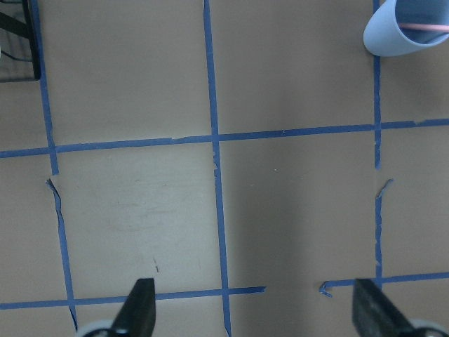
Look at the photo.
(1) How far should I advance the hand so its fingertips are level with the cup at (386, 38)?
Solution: To be level with the cup at (386, 38), the gripper must still advance 10 in.
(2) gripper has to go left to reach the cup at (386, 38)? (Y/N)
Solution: N
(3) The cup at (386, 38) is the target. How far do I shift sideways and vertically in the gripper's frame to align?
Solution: To line the gripper up with the cup at (386, 38) in its own frame, it should move 7 in to the right and 7 in up.
